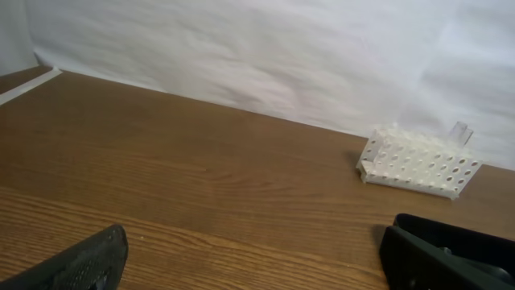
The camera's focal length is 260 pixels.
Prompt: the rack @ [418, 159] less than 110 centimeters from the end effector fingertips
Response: yes

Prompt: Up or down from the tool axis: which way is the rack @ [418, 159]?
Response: down

